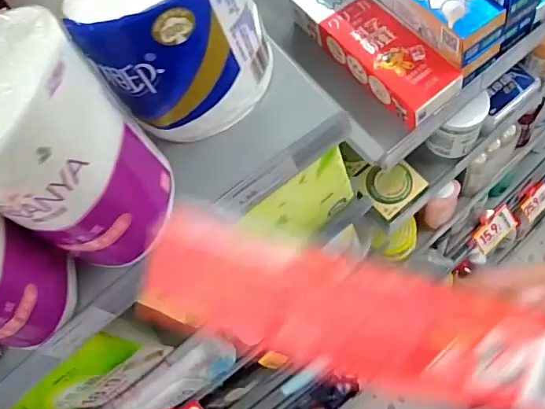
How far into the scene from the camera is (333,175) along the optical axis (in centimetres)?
33.0

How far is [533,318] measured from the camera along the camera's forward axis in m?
0.130

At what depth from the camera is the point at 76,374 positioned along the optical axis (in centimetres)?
30.7

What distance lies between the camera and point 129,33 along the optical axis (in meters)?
0.214

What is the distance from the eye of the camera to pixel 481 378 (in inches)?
5.19

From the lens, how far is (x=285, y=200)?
313 mm
